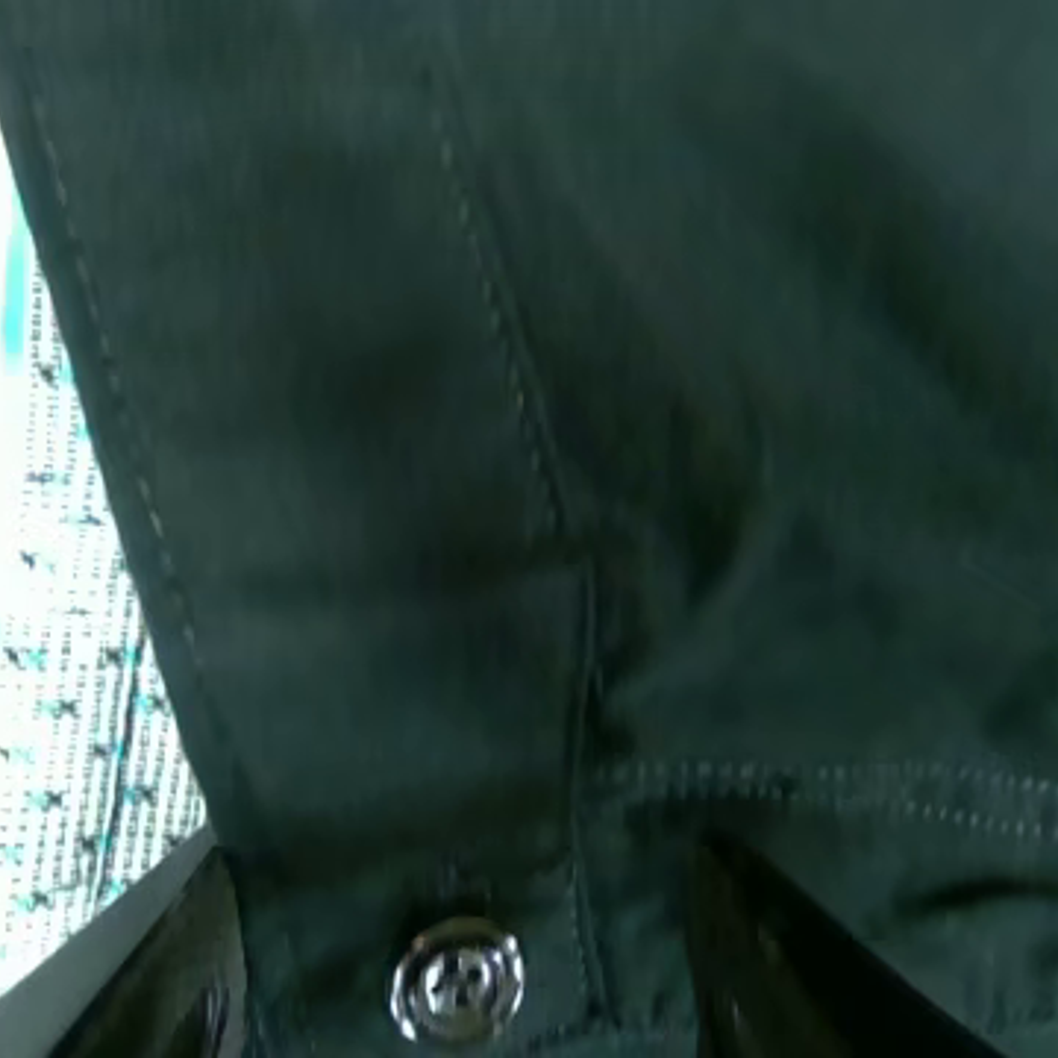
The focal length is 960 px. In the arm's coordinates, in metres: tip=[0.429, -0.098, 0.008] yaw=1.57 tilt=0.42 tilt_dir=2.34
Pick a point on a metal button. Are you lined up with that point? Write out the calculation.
Metal button: pixel (459, 968)
Where the gripper would land: (435, 814)
Offset right in the image ~ 0.002 m
Offset up in the image ~ -0.018 m
Image right, in the arm's axes = (cos(yaw), sin(yaw)) = (cos(1.57), sin(1.57)) = (0.001, 1.000)
Image up, in the arm's axes = (-sin(yaw), cos(yaw)) = (-1.000, 0.001)
Move = offset right * image right + offset up * image up = 0.002 * (0.001, 1.000) + (-0.018) * (-1.000, 0.001) = (0.018, 0.002) m
Goal = tip + move = (0.429, -0.098) + (0.018, 0.002) = (0.447, -0.096) m
Length of the move = sqrt(0.018**2 + 0.002**2) = 0.018 m
Lined up (within 0.02 m)? 0.018 < 0.02, so yes
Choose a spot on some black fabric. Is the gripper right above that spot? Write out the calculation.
Black fabric: pixel (747, 377)
Where the gripper would land: (435, 814)
Offset right in the image ~ 0.037 m
Offset up in the image ~ 0.049 m
Image right, in the arm's axes = (cos(yaw), sin(yaw)) = (cos(1.57), sin(1.57)) = (0.001, 1.000)
Image up, in the arm's axes = (-sin(yaw), cos(yaw)) = (-1.000, 0.001)
Move = offset right * image right + offset up * image up = 0.037 * (0.001, 1.000) + 0.049 * (-1.000, 0.001) = (-0.049, 0.037) m
Goal = tip + move = (0.429, -0.098) + (-0.049, 0.037) = (0.380, -0.061) m
Length of the move = sqrt((-0.049)**2 + 0.037**2) = 0.061 m
Lined up (within 0.02 m)? 0.061 >= 0.02, so no
